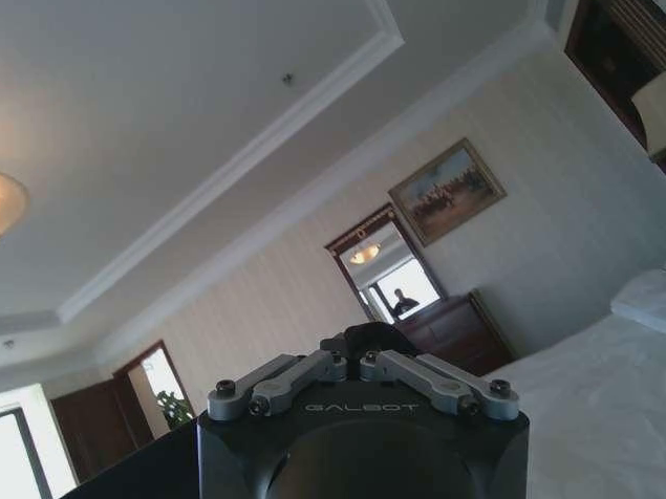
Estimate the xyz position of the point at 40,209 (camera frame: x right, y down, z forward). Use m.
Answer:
(-1.834, -0.254, 2.529)

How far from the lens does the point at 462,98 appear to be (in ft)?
11.529

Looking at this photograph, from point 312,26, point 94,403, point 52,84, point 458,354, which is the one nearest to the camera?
point 52,84

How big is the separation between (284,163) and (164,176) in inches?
37.30

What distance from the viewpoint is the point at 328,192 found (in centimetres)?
395.0

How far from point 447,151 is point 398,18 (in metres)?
1.325

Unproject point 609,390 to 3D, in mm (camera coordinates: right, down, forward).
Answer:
(550, 281, 814)

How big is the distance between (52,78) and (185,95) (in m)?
0.664

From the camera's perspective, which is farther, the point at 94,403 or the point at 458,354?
the point at 94,403

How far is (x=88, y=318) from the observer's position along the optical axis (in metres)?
4.065

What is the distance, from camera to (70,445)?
4175mm

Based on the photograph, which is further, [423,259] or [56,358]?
[56,358]

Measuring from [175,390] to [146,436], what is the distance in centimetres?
59.3

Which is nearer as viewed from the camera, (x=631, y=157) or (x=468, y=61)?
(x=631, y=157)

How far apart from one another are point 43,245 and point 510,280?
3.536m

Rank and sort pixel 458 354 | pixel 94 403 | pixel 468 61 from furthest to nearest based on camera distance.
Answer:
pixel 94 403, pixel 468 61, pixel 458 354

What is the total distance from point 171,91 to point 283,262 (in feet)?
7.102

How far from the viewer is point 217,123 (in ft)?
8.836

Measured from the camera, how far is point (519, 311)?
10.814 feet

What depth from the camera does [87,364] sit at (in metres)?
4.842

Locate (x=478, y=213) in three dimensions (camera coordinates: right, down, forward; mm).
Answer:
(1214, -301, 3433)

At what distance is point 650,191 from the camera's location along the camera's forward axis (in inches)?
117.32

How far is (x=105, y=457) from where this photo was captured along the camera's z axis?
14.133 feet
